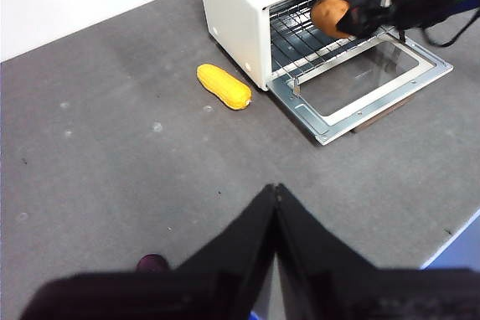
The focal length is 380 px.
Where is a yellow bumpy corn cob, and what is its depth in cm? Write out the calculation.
Location: (233, 93)
Edges: (216, 95), (230, 74)
Size in pixels = √((230 - 216)² + (95 - 74)²) = 25 px
True size ≈ 4.4 cm
Distance = focal length × true size / size in pixels = 380 × 4.4 / 25 = 66.9 cm
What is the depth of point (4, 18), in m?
0.71
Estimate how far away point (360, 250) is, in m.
0.51
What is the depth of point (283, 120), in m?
0.65
